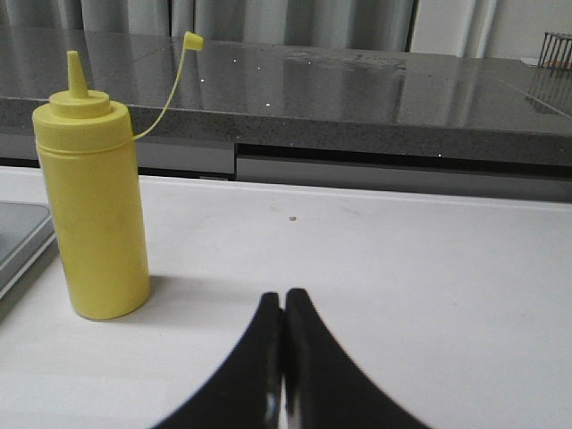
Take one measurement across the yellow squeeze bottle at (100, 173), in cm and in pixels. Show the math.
True span ≈ 19.8 cm
Edges: (73, 51), (131, 311)
Span in the image = sqrt((131 - 73)^2 + (311 - 51)^2) = 266 px
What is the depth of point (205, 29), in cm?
109.7
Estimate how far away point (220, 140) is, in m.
0.56
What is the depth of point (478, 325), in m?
0.37
